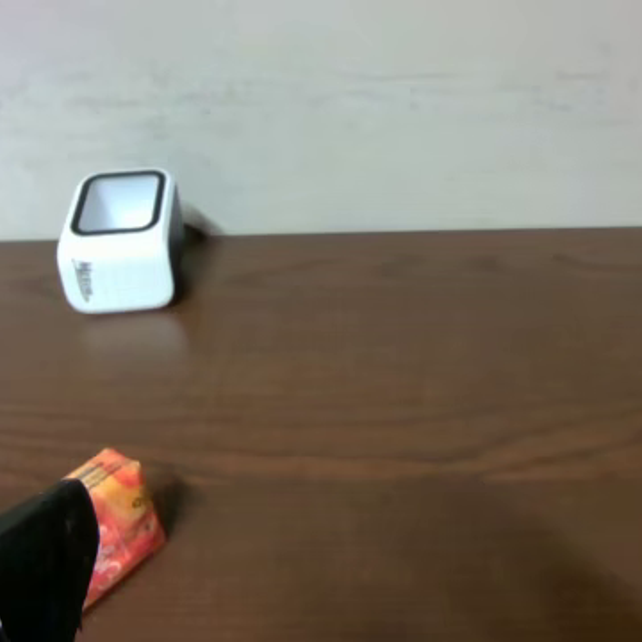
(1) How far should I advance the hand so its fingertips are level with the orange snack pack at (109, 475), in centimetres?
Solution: 12.5 centimeters
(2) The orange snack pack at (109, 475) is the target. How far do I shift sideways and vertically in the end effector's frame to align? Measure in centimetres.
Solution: left by 11.6 centimeters / down by 9.3 centimeters
